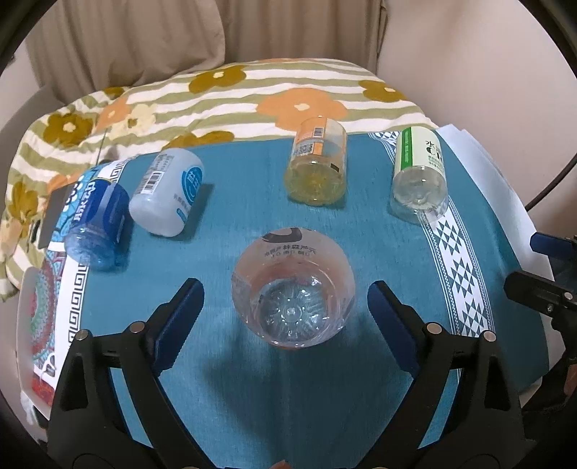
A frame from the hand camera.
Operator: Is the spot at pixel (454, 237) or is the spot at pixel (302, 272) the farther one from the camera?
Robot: The spot at pixel (454, 237), it's more distant.
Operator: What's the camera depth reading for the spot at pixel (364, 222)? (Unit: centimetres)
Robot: About 21.6cm from the camera.
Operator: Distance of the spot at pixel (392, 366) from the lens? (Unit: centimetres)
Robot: It's about 14.0cm away.
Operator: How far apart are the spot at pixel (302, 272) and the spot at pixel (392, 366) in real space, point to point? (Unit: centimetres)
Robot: Straight line: 13.2cm.
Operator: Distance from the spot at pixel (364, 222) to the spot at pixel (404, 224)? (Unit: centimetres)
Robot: Roughly 4.7cm in a straight line.
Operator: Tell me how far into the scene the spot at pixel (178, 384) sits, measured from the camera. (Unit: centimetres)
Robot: About 13.1cm.
